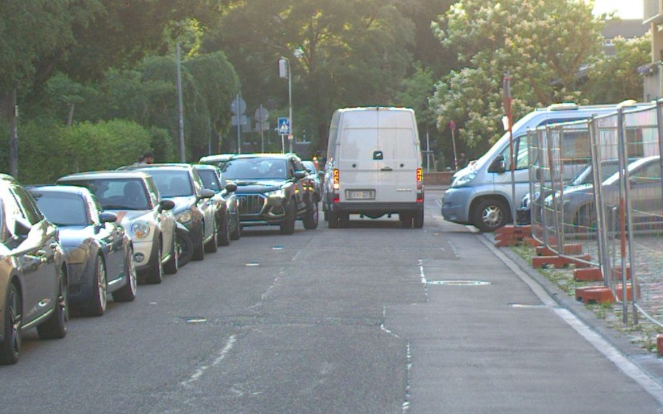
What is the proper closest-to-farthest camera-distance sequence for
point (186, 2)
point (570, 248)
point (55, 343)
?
point (55, 343) → point (570, 248) → point (186, 2)

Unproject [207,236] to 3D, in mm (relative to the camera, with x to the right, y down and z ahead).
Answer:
(-1770, 415, 32704)

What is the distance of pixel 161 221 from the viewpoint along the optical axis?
92.9 feet

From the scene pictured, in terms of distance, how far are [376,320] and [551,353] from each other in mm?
3911

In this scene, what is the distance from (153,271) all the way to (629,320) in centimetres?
606

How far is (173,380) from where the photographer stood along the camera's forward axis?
15650mm

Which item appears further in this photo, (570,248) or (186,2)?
(186,2)

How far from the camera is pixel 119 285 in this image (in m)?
22.6

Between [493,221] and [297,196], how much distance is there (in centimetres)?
447

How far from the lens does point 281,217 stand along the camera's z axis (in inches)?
1742

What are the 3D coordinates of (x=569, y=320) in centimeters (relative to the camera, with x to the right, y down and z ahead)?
(233, 111, 2220)

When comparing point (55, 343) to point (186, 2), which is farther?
point (186, 2)

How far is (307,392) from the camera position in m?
14.8

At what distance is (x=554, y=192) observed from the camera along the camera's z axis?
3820 cm

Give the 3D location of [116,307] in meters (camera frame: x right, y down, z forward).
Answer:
(-2.13, 0.99, 22.68)

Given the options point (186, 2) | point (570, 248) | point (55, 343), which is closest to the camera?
point (55, 343)

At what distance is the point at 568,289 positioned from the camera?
2689 cm

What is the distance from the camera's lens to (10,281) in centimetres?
1674

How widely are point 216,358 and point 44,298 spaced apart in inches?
55.0

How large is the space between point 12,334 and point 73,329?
2881 millimetres

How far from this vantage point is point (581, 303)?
24.6 metres

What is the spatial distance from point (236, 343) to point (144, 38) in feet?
118
